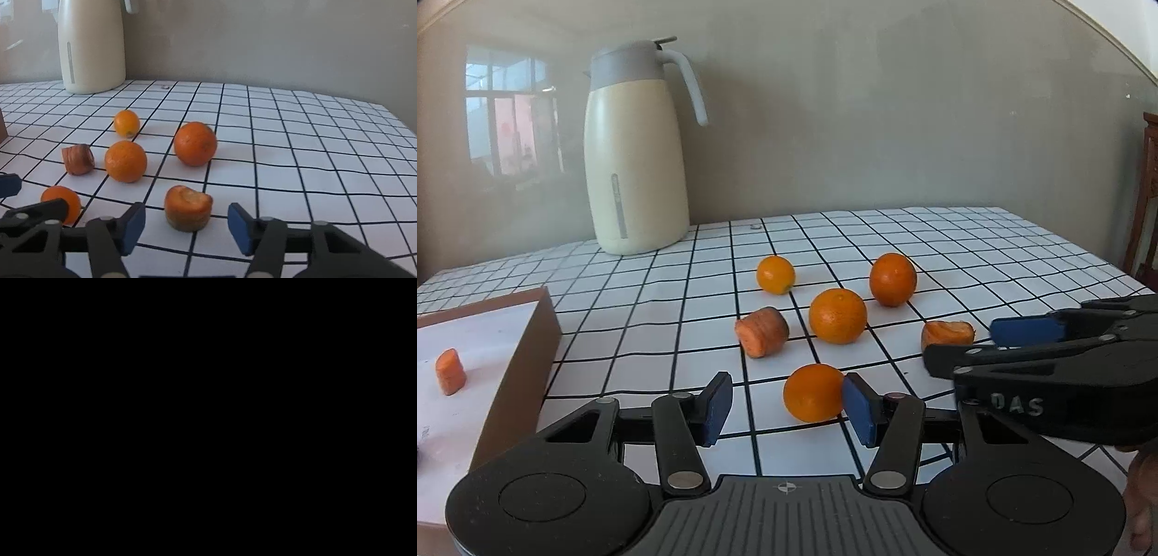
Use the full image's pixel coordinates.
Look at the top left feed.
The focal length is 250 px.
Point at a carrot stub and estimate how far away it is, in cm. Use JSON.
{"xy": [188, 212], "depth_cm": 17.0}
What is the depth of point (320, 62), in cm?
44.2
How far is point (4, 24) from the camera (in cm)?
50.4
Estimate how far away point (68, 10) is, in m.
0.363
